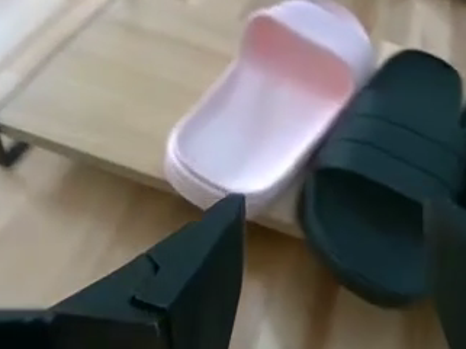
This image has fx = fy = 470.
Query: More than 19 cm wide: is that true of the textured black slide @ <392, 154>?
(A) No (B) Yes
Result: A
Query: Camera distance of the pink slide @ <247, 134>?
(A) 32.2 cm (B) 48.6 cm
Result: A
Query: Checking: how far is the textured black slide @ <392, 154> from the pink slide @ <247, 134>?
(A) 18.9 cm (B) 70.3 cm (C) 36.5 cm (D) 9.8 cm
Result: D
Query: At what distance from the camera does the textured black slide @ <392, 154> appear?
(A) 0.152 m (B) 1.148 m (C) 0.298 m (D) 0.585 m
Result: C
